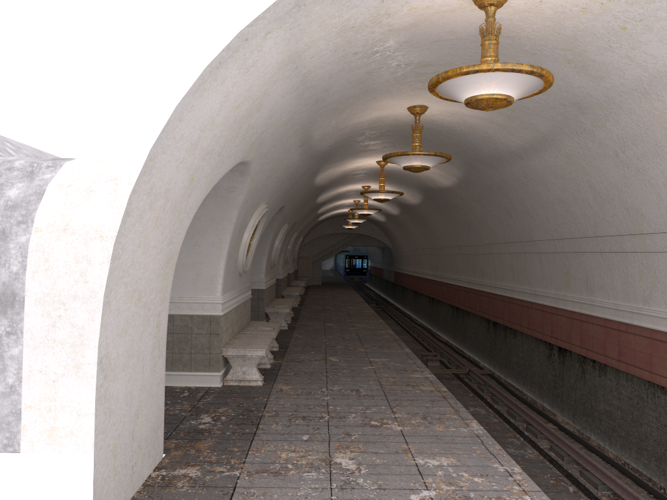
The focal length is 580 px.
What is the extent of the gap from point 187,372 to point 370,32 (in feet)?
16.6

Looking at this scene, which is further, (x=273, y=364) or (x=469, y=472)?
(x=273, y=364)

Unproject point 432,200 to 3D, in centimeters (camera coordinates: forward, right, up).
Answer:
(1651, 282, 141)

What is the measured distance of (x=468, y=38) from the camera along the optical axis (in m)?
5.74

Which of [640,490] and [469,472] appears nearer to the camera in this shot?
[469,472]

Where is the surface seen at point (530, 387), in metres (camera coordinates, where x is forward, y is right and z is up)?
(11.82, 4.03, -2.82)

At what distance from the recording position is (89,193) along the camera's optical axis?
18.1 ft

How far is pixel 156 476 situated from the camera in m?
4.67

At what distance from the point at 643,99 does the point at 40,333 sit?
612 centimetres

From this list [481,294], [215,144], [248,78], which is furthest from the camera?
[481,294]

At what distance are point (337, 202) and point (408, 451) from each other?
57.8ft

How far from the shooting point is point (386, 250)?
3759 centimetres

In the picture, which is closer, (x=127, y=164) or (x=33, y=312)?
(x=33, y=312)

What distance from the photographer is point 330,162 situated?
1166 cm

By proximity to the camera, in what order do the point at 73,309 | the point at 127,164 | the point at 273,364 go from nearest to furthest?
1. the point at 73,309
2. the point at 127,164
3. the point at 273,364

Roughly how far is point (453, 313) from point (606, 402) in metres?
10.1

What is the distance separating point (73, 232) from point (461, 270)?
1357cm

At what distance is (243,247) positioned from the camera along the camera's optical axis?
8.97 m

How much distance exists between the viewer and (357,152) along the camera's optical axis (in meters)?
11.7

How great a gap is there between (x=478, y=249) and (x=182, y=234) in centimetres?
1117

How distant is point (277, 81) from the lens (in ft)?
16.2

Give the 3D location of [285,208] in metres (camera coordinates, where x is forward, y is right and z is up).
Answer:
(13.03, -1.08, 0.93)

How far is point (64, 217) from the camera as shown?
5335 millimetres
